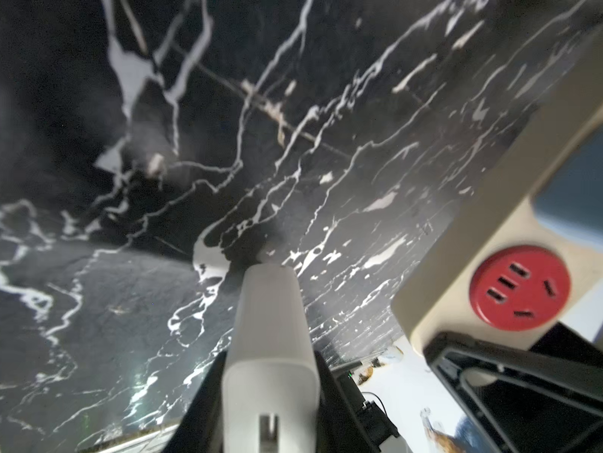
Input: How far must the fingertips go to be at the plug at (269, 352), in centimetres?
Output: around 2.8 cm
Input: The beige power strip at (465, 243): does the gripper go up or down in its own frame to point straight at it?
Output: up
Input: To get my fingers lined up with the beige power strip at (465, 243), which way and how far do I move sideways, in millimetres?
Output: right: 85 mm
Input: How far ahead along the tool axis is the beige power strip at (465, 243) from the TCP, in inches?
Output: around 1.3 in
